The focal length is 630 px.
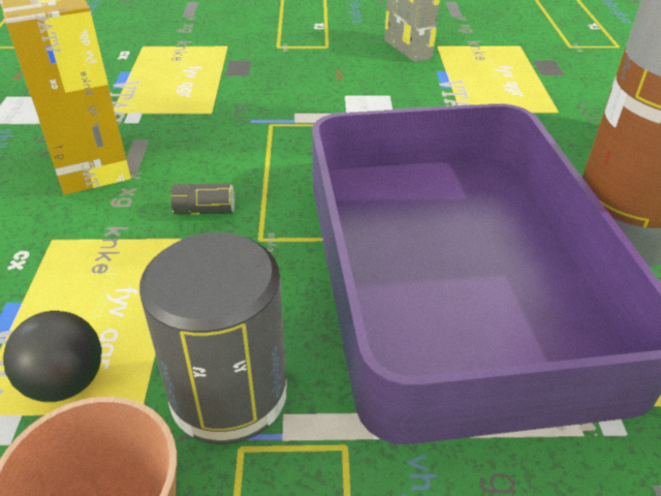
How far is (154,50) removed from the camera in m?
0.792

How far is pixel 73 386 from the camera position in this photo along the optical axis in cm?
37.9

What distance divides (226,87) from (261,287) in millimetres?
452

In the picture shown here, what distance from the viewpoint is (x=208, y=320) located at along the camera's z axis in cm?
30.9

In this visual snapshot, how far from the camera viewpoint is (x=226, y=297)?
320 millimetres

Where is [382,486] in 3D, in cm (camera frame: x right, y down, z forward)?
(3.0, 13.6, 36.1)

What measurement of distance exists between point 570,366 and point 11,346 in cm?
32.2

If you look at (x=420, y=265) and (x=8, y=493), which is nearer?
(x=8, y=493)

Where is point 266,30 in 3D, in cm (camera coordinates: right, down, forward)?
(-8.5, -29.0, 84.1)

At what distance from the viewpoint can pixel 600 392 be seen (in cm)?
37.1

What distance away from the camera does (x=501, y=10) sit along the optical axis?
901 millimetres

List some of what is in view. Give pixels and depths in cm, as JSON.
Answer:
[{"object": "ball", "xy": [52, 355], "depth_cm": 36.7}, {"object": "battery", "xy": [202, 198], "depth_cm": 52.8}, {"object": "can", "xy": [217, 335], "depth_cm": 31.2}, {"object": "box", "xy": [68, 90], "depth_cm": 51.0}]

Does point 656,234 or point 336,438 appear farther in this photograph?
point 656,234

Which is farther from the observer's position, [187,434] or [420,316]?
[420,316]

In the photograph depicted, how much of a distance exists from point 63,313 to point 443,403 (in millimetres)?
235

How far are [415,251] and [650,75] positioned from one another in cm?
20.5

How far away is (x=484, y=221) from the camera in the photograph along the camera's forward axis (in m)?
0.537

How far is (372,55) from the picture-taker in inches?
30.99
